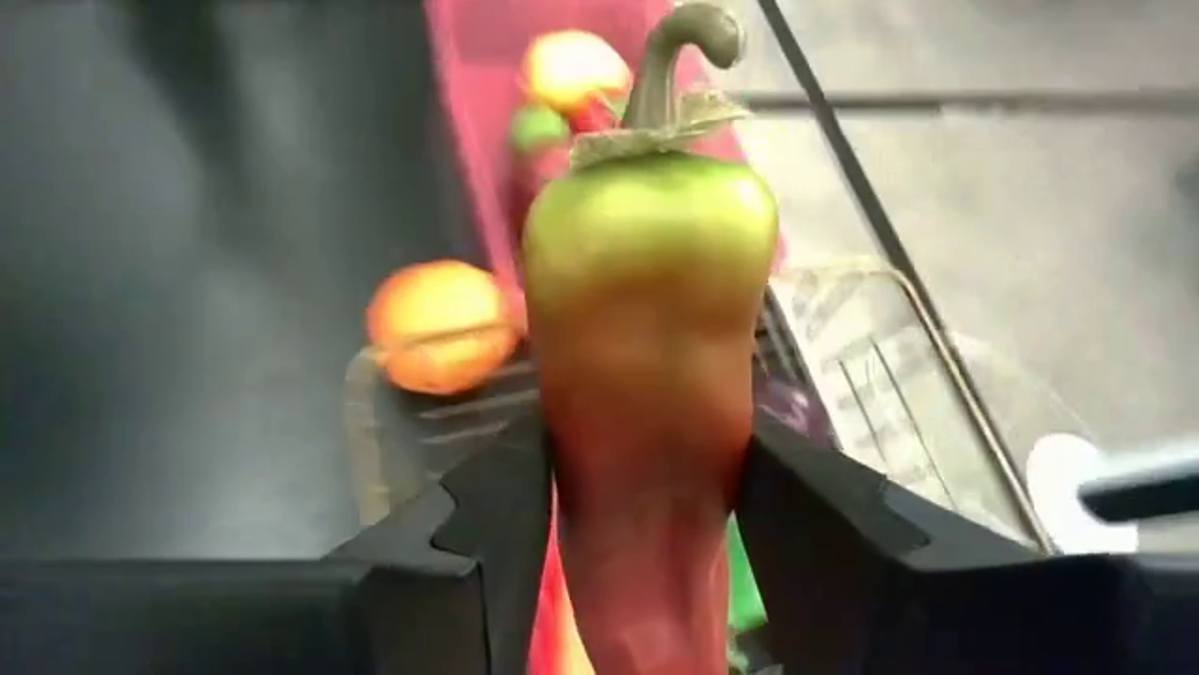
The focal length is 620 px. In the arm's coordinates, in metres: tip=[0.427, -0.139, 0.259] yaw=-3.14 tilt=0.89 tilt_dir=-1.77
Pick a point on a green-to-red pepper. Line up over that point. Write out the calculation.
Green-to-red pepper: at (647, 357)
Going straight down, the gripper lands at: (655, 437)
Offset right in the image ≈ -0.009 m
Offset up in the image ≈ 0.002 m
Image right, in the arm's axes = (cos(yaw), sin(yaw)) = (cos(-3.14), sin(-3.14)) = (-1.000, -0.002)
Image up, in the arm's axes = (-sin(yaw), cos(yaw)) = (0.002, -1.000)
Move = offset right · image right + offset up · image up = -0.009 · (-1.000, -0.002) + 0.002 · (0.002, -1.000) = (0.009, -0.002) m
Target = tip + move = (0.427, -0.139) + (0.009, -0.002) = (0.436, -0.141) m
Length of the move = √(0.009² + (-0.002)²) = 0.009 m
Lined up before moving (within 0.02 m)? 0.009 < 0.02, so yes
